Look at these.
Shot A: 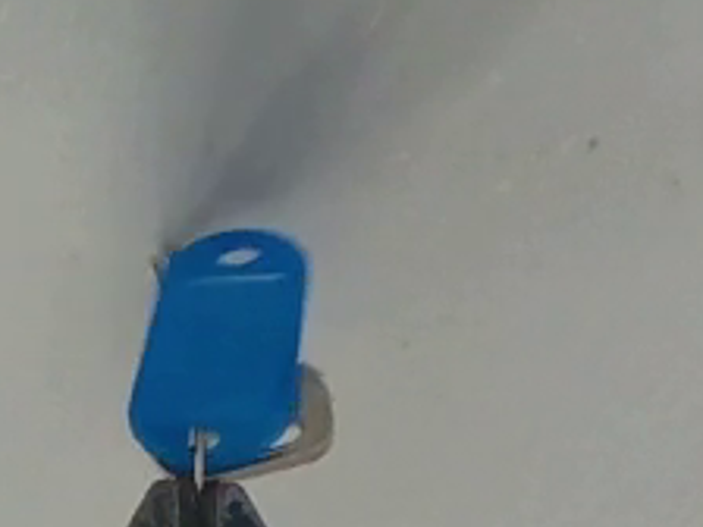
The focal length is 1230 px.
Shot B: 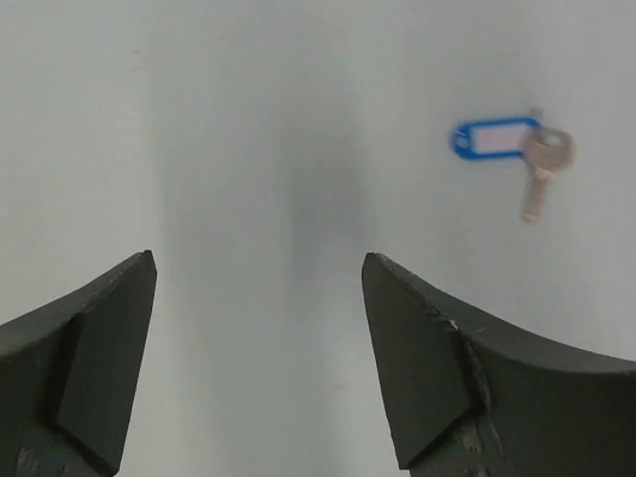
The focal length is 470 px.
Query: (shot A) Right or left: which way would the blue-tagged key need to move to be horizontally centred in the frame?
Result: Right
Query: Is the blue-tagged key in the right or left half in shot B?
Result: Right
